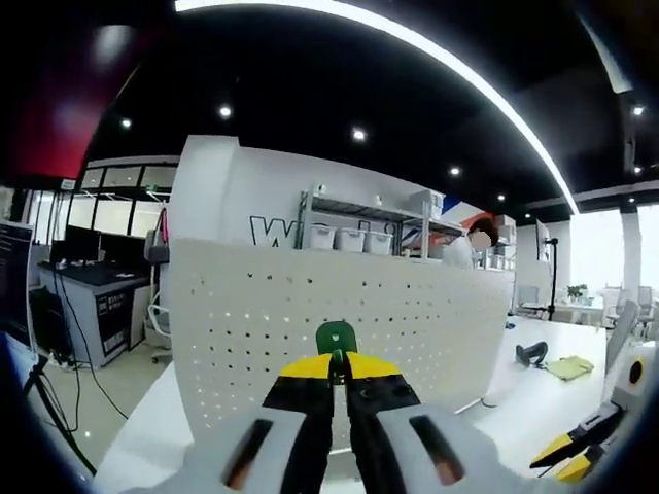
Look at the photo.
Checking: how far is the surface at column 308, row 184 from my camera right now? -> 2.81 m
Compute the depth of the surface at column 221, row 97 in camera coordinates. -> 1.86 m
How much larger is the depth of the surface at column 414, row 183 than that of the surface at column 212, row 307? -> 3.20 m
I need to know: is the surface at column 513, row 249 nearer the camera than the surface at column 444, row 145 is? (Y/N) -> N
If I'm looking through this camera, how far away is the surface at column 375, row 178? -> 3.17 m
